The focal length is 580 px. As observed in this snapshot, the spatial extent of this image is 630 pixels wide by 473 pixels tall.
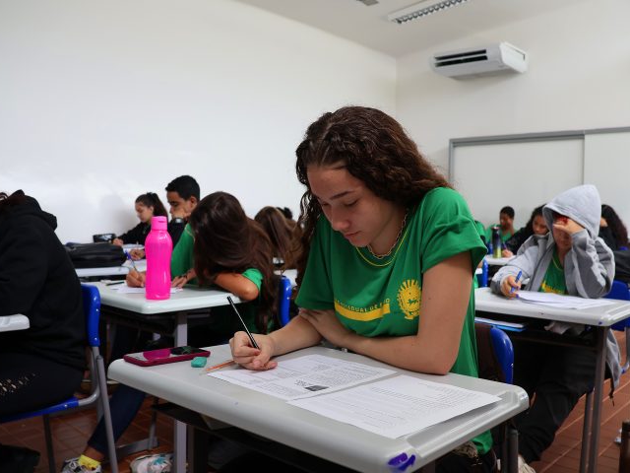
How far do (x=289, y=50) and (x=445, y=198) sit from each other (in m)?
6.28

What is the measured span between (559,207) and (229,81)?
4762 millimetres

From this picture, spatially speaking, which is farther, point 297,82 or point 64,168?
point 297,82

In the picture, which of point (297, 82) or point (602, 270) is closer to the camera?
point (602, 270)

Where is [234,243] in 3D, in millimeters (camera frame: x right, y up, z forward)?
(-321, -30, 2347)

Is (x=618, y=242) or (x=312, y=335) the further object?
(x=618, y=242)

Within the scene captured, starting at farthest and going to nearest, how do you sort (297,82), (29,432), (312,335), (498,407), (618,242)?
(297,82) > (618,242) > (29,432) > (312,335) > (498,407)

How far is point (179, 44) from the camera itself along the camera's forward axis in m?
5.96

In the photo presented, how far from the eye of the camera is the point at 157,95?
229 inches

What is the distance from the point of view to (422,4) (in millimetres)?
6495

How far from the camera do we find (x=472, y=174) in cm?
770

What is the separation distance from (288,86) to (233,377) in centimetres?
634

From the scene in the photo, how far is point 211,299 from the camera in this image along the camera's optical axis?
82.6 inches

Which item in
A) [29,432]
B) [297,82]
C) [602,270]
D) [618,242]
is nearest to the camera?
[602,270]

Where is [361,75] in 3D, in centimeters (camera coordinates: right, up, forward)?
(65, 222, 802)

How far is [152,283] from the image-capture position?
206cm

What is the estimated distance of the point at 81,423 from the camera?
2.88 meters

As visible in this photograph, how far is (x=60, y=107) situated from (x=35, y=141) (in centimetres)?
38

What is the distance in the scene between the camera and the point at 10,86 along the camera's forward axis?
4.90 metres

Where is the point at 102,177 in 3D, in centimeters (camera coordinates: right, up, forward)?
(-197, 54, 547)

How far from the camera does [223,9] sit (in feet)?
20.7

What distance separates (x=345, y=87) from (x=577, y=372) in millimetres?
6222

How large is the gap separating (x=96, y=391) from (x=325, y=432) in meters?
1.39
